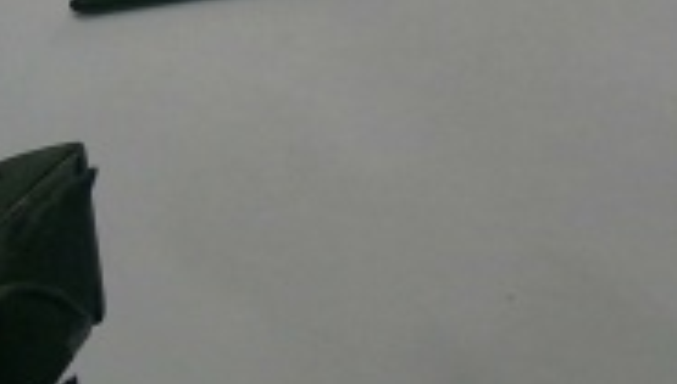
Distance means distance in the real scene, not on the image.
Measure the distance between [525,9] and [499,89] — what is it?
0.026m

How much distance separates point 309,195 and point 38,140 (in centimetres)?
7.4

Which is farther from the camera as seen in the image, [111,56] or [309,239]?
[111,56]

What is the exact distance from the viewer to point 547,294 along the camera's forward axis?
6.75 inches

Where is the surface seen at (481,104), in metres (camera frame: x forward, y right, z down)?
(0.194, 0.035, -0.022)

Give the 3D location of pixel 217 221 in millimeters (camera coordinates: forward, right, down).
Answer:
(191, -28, 7)

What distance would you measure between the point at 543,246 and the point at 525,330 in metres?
0.020

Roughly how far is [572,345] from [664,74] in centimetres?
7.2

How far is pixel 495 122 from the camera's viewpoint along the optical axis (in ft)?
0.626

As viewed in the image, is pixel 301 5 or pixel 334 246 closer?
pixel 334 246

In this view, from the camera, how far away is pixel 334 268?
7.16 inches

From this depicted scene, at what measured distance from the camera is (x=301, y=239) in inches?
7.32

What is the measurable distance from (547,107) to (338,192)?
5.5cm

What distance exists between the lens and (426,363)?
6.68 inches

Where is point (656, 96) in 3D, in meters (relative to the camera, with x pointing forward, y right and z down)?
(0.187, 0.077, -0.023)

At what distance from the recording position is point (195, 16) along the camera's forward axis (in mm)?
218

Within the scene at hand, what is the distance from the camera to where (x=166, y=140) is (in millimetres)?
203

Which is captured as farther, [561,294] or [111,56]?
[111,56]

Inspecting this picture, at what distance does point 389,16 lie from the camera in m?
0.209

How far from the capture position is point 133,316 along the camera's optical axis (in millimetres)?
184

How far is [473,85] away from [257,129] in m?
0.055
